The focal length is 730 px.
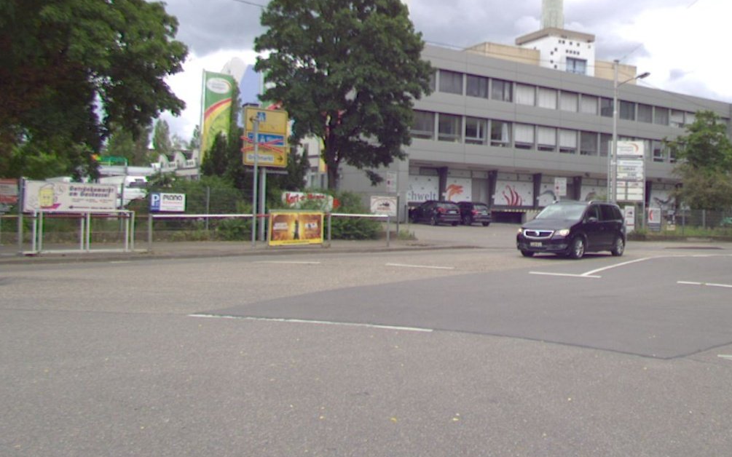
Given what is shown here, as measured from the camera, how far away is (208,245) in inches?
854

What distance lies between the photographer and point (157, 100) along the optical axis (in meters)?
21.8

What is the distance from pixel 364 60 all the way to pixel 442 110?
27742 mm

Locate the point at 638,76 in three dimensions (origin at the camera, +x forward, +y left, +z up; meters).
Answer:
(34.36, -13.58, 7.34)

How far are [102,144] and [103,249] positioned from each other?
5397mm

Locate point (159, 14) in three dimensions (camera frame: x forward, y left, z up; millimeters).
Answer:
(23632, 6388, 6547)

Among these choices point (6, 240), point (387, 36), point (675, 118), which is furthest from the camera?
point (675, 118)

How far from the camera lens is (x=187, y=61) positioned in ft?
72.5

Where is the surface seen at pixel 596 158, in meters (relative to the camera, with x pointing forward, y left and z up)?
(60.42, -19.83, 5.83)

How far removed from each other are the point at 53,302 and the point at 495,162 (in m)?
47.2

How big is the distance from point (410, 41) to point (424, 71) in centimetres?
122

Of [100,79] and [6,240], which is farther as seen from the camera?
[100,79]

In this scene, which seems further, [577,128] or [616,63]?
[577,128]

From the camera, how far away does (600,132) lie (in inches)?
2376

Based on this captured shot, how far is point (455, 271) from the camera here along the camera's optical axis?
1481cm

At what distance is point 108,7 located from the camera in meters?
20.5

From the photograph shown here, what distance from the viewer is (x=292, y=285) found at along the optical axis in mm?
12090

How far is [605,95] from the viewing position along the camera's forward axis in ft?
198

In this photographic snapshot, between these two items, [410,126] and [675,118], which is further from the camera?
[675,118]

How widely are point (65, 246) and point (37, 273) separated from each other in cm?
696

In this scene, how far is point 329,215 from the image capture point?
69.7ft

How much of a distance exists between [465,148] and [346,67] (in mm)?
29066

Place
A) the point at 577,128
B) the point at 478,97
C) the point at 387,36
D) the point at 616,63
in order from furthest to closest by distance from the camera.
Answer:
the point at 577,128
the point at 478,97
the point at 616,63
the point at 387,36
